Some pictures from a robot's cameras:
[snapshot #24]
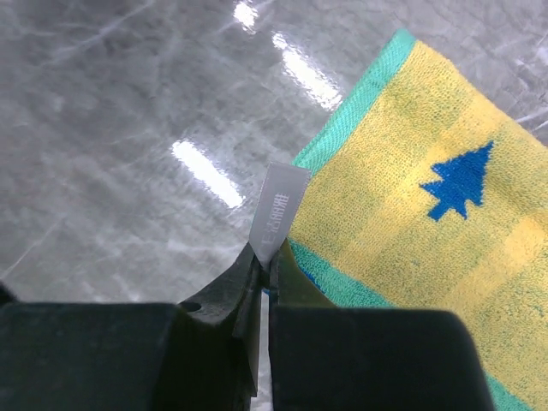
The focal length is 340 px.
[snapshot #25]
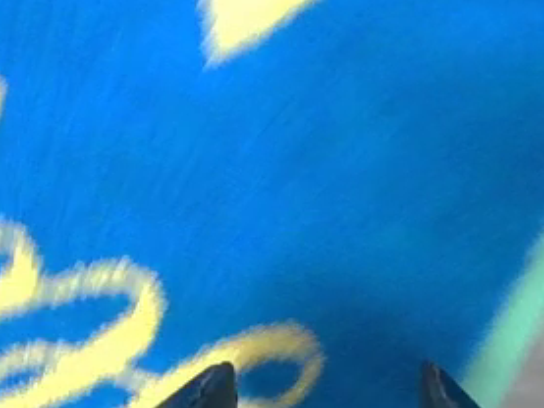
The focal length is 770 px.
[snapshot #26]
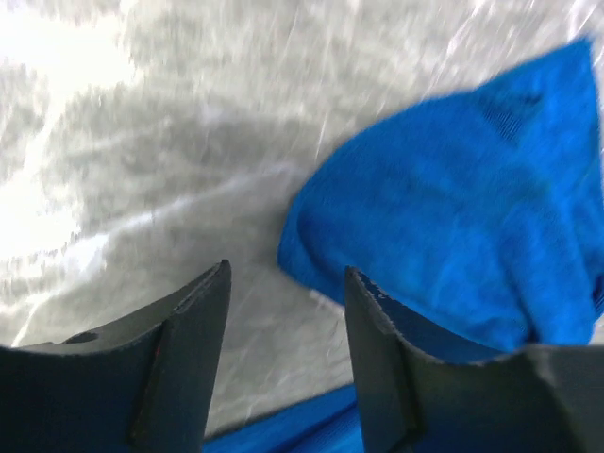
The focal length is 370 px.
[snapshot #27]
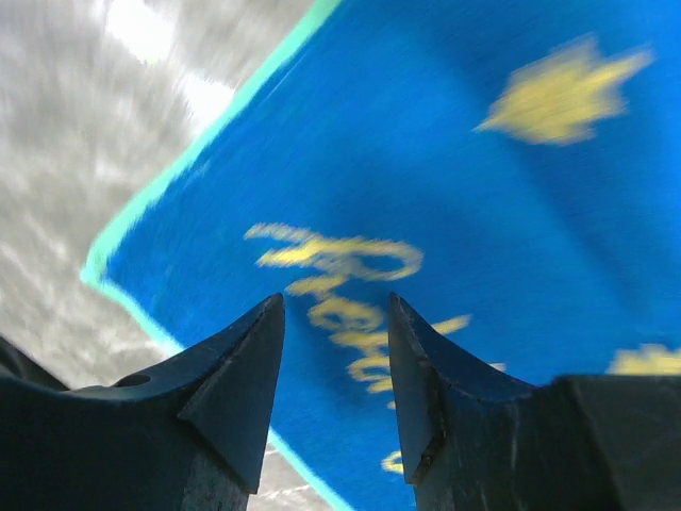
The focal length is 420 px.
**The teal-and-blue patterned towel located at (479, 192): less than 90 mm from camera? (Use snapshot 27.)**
No.

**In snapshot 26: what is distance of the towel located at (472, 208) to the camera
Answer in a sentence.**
The camera sees the towel located at (472, 208) at a depth of 189 mm.

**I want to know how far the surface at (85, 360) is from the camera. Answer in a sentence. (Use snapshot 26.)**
The depth of the surface at (85, 360) is 53 mm.

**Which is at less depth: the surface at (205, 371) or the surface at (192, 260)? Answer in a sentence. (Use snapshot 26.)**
Comparing the surface at (205, 371) and the surface at (192, 260), the smaller distance from the camera belongs to the surface at (205, 371).

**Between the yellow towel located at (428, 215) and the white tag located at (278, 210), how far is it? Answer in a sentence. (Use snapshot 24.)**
The 3D distance between the white tag located at (278, 210) and the yellow towel located at (428, 215) comes to 84 mm.

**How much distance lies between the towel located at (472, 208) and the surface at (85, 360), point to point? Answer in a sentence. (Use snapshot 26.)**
The segment joining the towel located at (472, 208) and the surface at (85, 360) has a length of 184 mm.

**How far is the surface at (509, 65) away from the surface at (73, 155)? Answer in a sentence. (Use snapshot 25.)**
Going straight from the surface at (509, 65) to the surface at (73, 155) covers 79 mm.

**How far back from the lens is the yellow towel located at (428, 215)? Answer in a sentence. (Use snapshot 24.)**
The yellow towel located at (428, 215) sits 154 mm from the camera.

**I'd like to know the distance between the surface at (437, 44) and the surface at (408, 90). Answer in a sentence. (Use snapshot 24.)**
The distance separating the surface at (437, 44) and the surface at (408, 90) is roughly 31 mm.

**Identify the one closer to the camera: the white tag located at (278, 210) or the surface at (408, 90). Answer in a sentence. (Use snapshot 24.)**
From the camera's viewpoint, the closer of the white tag located at (278, 210) and the surface at (408, 90) is the white tag located at (278, 210).

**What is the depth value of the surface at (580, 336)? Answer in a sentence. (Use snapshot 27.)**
The surface at (580, 336) sits 161 mm from the camera.

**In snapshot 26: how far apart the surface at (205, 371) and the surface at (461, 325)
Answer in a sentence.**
The direct distance between the surface at (205, 371) and the surface at (461, 325) works out to 158 mm.

